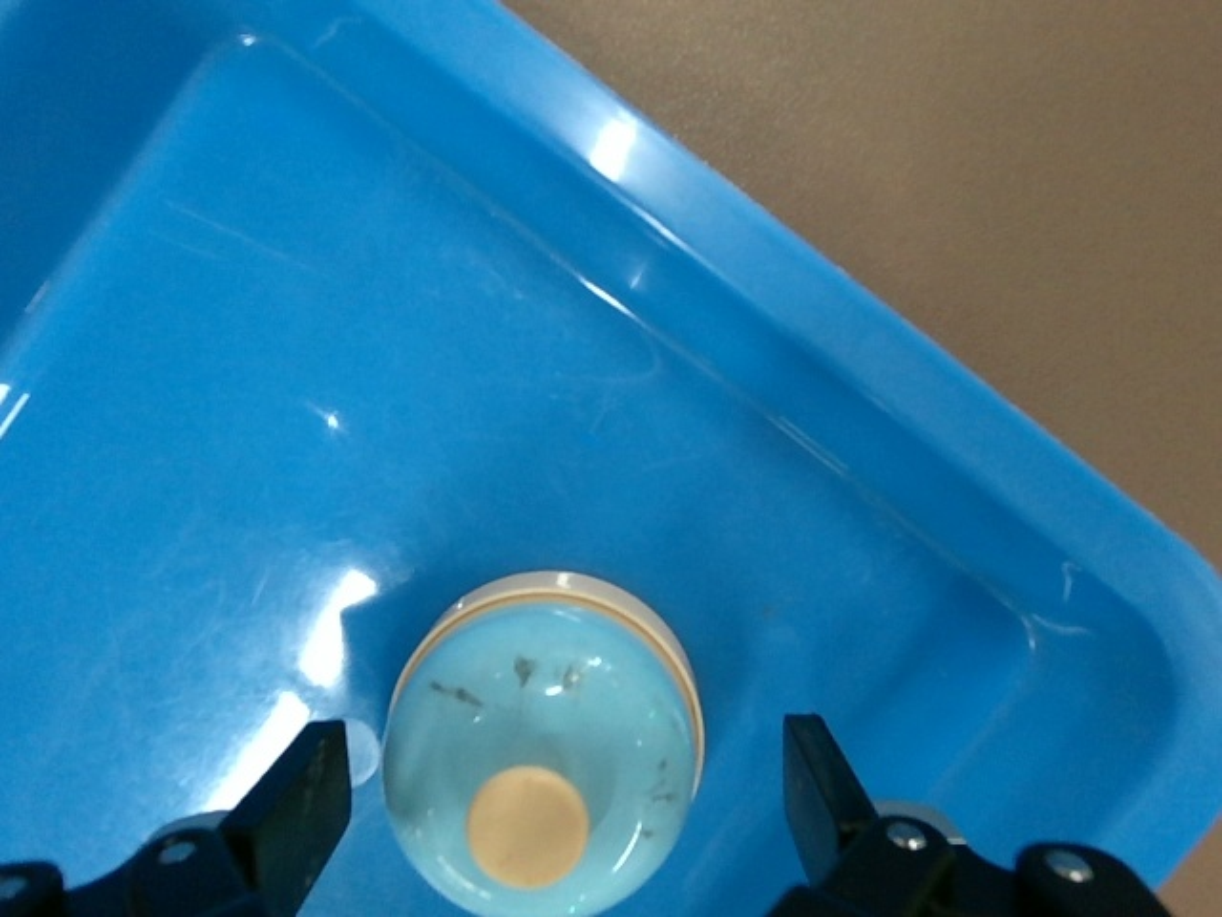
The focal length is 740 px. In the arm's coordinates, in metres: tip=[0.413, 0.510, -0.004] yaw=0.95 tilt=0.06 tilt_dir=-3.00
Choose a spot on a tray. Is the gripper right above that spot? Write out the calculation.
Tray: pixel (388, 325)
Where the gripper would land: (566, 730)
Gap right in the image ~ -0.036 m
Gap up in the image ~ 0.088 m
Image right, in the arm's axes = (cos(yaw), sin(yaw)) = (cos(0.95), sin(0.95)) = (0.582, 0.813)
Image up, in the arm's axes = (-sin(yaw), cos(yaw)) = (-0.813, 0.582)
Move = gap right * image right + gap up * image up = -0.036 * (0.582, 0.813) + 0.088 * (-0.813, 0.582) = (-0.092, 0.022) m
Goal = tip + move = (0.413, 0.510) + (-0.092, 0.022) = (0.321, 0.532) m
Length of the move = sqrt((-0.092)**2 + 0.022**2) = 0.095 m
Lined up (within 0.02 m)? 0.095 >= 0.02, so no
